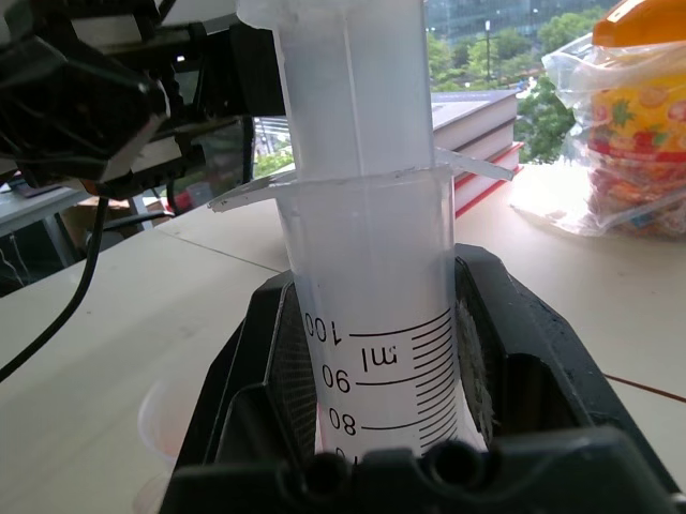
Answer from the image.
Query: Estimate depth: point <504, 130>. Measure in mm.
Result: Point <504, 130> sits about 482 millimetres away.
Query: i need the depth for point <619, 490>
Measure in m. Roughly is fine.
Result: Roughly 0.05 metres from the viewpoint.
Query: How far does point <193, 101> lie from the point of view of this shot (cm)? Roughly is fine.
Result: It's about 15 centimetres away.
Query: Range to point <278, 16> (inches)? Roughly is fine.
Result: Point <278, 16> sits about 3 inches away.
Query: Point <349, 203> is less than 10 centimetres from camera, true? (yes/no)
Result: yes
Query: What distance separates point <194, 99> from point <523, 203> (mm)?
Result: Around 411 millimetres, point to point.
